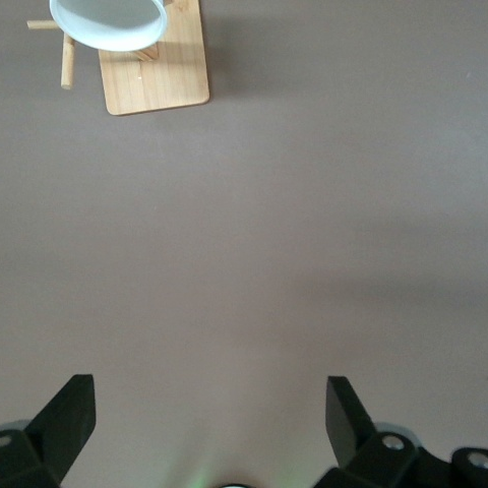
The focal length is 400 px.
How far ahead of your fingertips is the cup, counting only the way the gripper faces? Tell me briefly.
The gripper's remaining advance to be level with the cup is 0.228 m.

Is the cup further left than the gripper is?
yes

